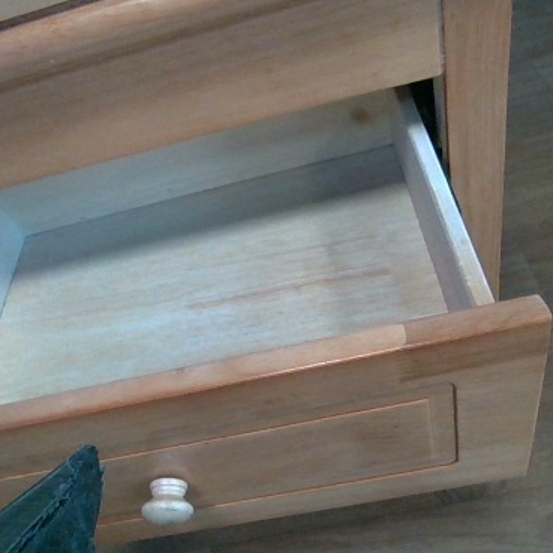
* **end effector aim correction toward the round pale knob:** Left by 6.6 cm, then down by 14.3 cm.
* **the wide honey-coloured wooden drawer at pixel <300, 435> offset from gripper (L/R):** Left by 0.2 cm.
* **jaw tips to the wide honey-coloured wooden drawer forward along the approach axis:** 13.4 cm.
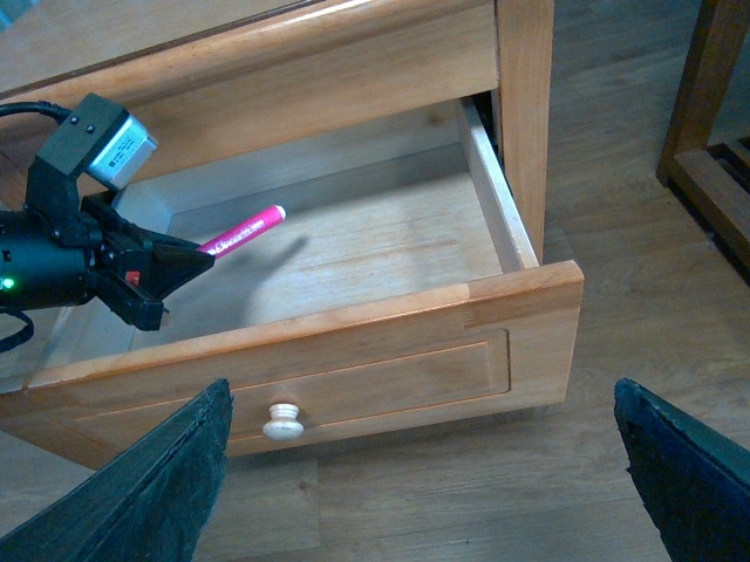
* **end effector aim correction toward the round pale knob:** Left by 6.6 cm, then down by 14.6 cm.
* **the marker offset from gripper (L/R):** Left by 12.1 cm.
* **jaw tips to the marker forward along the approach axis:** 30.3 cm.
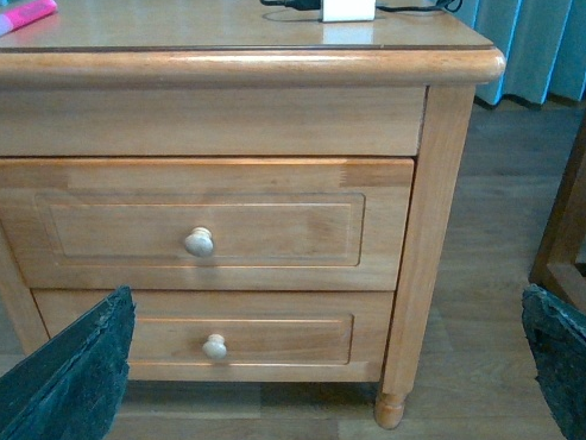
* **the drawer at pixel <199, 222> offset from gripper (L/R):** Left by 8.5 cm.
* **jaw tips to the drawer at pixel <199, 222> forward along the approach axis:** 28.8 cm.
